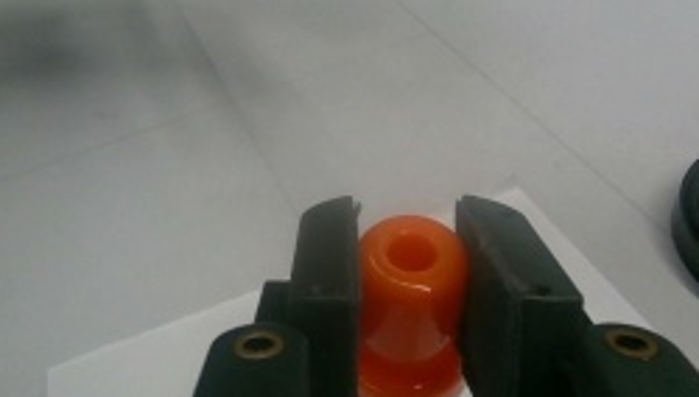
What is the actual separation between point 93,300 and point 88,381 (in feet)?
0.091

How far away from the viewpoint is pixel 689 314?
15.5 centimetres

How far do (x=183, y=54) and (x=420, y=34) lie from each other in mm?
105

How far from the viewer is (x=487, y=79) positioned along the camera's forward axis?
9.31 inches

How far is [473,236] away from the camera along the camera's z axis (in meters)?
0.083

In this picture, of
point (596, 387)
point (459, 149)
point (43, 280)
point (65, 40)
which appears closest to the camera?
point (596, 387)

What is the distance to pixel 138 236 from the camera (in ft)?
0.641

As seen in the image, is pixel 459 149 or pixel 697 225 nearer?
pixel 697 225

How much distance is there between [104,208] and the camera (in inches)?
8.11

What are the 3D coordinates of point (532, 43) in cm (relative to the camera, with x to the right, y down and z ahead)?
(7.5, -6.4, 25.1)

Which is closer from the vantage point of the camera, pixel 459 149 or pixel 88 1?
pixel 459 149

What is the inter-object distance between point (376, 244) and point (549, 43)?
0.194m

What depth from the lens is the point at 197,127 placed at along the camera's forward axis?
0.233m

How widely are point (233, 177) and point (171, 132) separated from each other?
39 mm

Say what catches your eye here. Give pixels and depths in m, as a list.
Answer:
- orange stamp [406, 311]: 0.086 m

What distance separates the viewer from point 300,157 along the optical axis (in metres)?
0.215

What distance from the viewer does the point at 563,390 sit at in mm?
71

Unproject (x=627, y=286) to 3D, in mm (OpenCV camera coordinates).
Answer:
(75, 24, 163)
